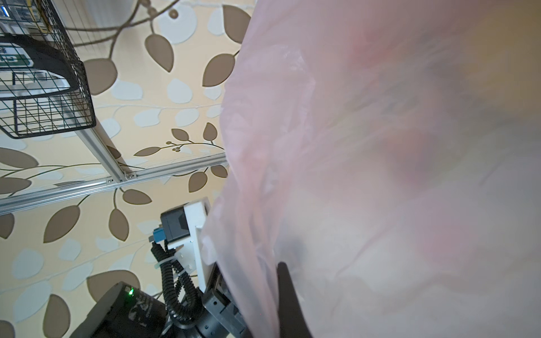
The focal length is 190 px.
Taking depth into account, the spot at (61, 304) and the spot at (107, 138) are 45.7 cm apart.
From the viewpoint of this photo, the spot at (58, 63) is 24.4 cm away.
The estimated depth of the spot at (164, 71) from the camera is 45.1 cm.
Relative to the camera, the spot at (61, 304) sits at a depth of 53.5 cm.
